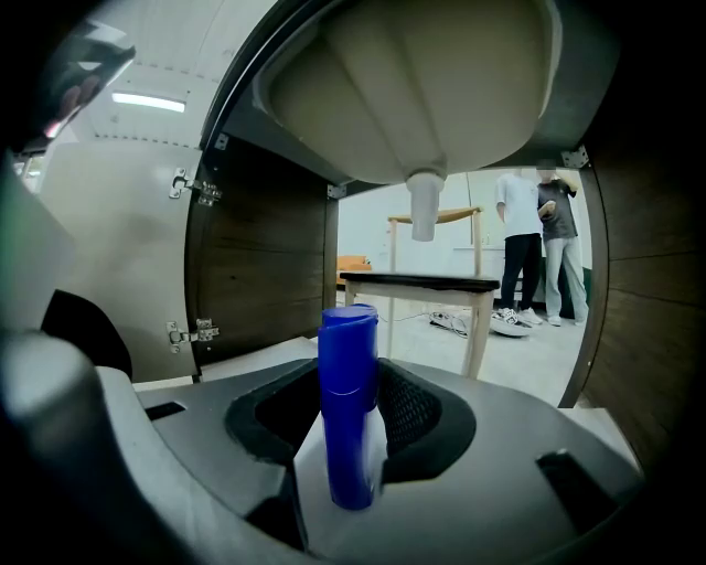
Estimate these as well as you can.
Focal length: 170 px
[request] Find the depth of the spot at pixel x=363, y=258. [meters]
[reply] about 3.276 meters
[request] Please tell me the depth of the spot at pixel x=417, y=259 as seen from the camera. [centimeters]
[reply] about 270.6 centimeters
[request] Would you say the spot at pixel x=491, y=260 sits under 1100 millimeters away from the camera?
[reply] no
